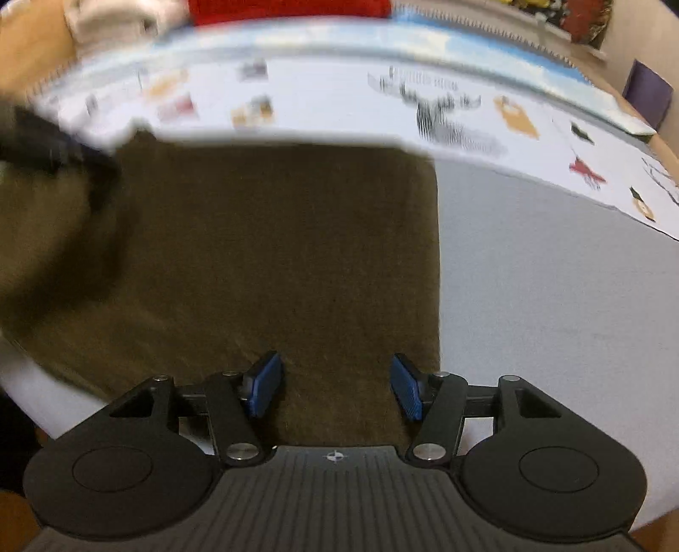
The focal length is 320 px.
dist the grey tabletop near (552, 297) to the surface at (540, 142) (mm) = 284
viewer distance to the surface at (172, 337) (mm) = 149
the grey tabletop near (552, 297) distance to camera (mm) = 214
camera proximity the surface at (582, 356) vs the surface at (528, 98) = surface at (582, 356)
the surface at (194, 77) distance from lens (mm) = 432
